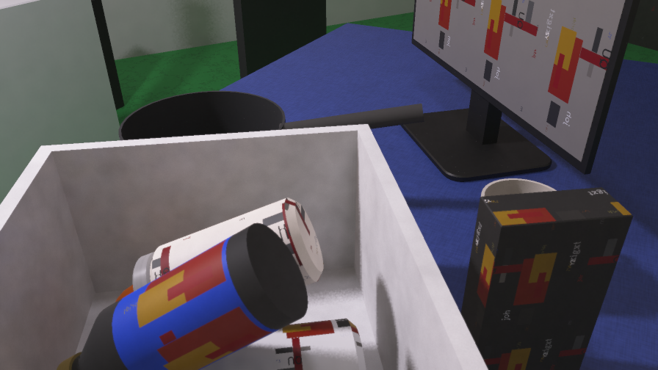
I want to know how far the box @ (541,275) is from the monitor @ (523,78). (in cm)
approx. 36.9 cm
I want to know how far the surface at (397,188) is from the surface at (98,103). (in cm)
approx. 166.8 cm
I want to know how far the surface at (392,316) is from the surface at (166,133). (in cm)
approx. 45.5 cm
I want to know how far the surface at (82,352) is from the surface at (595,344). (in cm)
approx. 43.8 cm
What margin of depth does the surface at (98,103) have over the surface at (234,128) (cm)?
approx. 106.3 cm
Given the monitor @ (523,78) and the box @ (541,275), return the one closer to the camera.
the box
